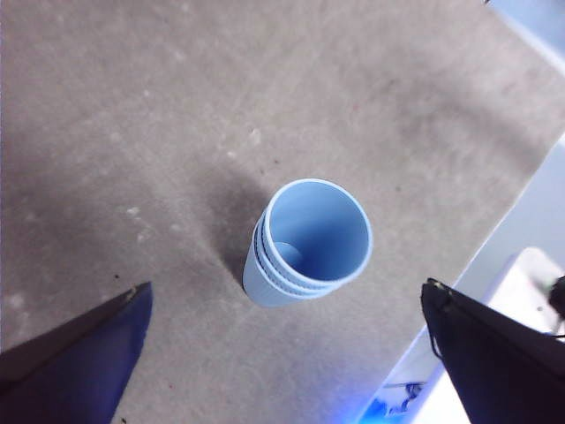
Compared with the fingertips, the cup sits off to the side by 2.1 cm to the right.
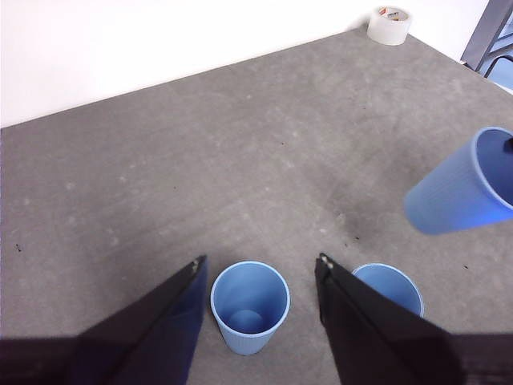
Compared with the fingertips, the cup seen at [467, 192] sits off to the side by 20.7 cm to the right.
